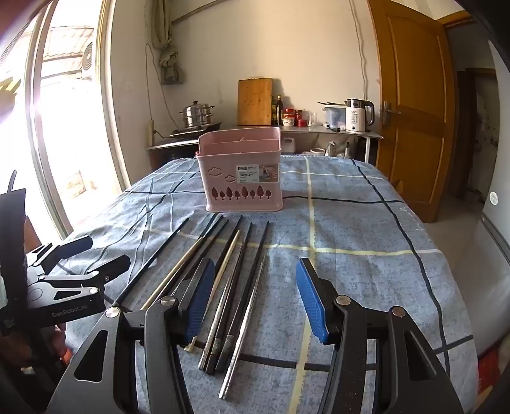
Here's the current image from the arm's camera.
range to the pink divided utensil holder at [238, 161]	31.6 cm
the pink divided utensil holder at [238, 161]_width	13.7 cm
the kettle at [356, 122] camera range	105.0 cm
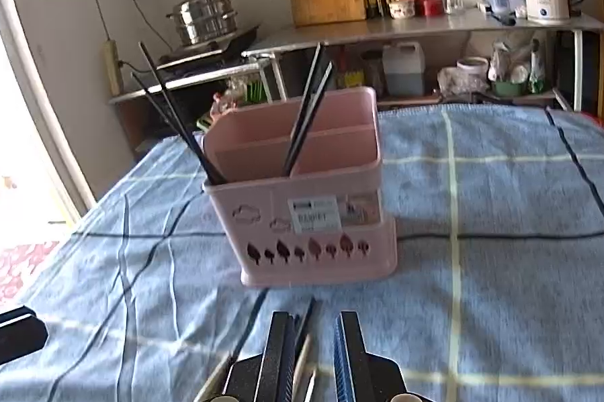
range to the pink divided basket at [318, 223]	33.5 cm
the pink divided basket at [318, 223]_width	13.8 cm
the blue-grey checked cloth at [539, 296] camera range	28.6 cm
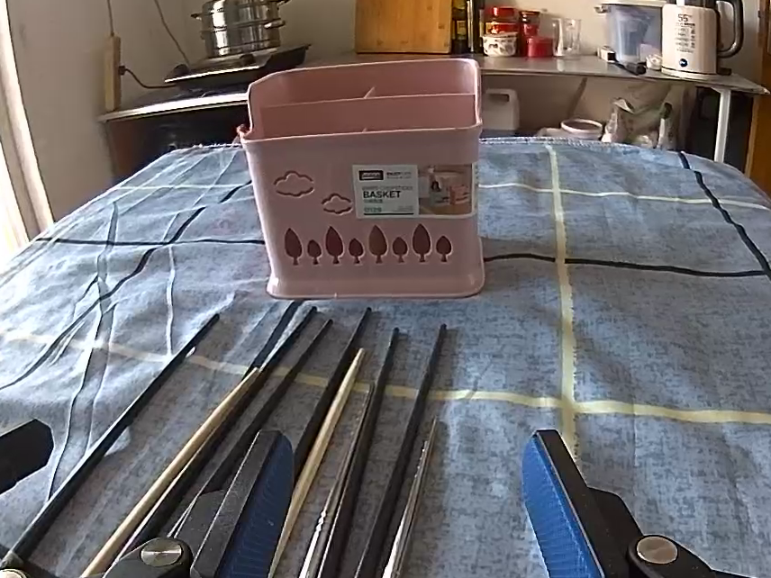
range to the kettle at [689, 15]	101.9 cm
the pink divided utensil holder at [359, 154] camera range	31.6 cm
